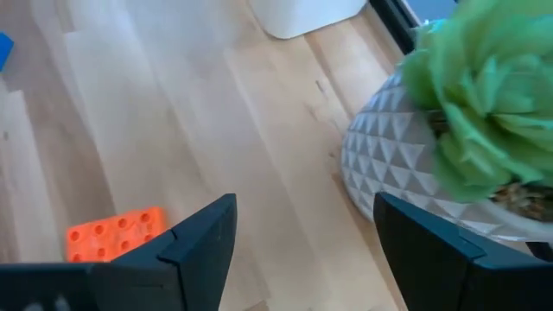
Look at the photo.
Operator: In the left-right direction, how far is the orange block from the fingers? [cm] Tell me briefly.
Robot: 14.0 cm left to line up with the orange block.
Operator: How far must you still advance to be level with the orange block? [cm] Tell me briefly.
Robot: Around 6.9 cm forward.
